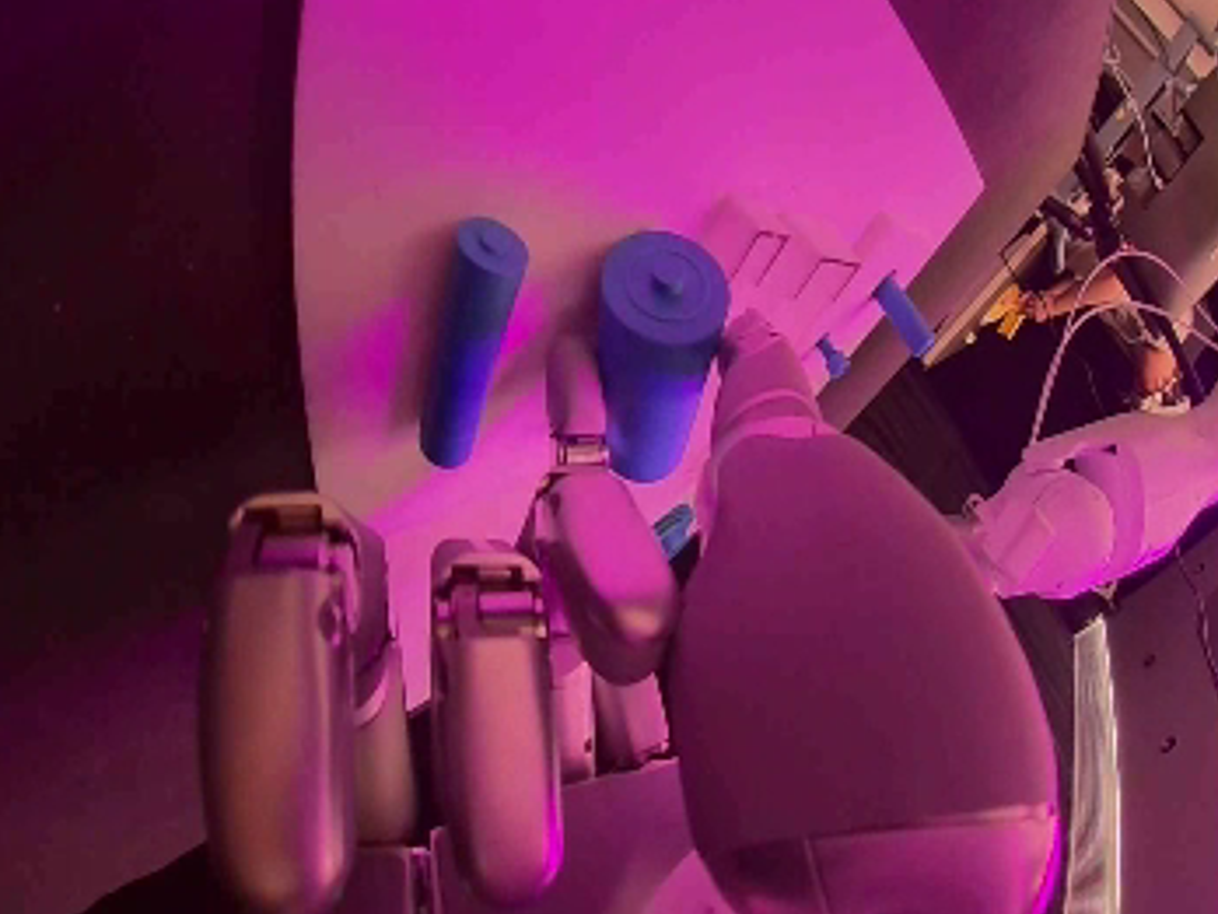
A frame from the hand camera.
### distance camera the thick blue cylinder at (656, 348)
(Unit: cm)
10.8cm

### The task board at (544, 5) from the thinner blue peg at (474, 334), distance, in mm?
49mm

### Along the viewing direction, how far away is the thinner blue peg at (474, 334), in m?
0.084m

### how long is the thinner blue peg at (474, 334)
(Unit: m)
0.050m

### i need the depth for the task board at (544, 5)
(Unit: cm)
5.9cm

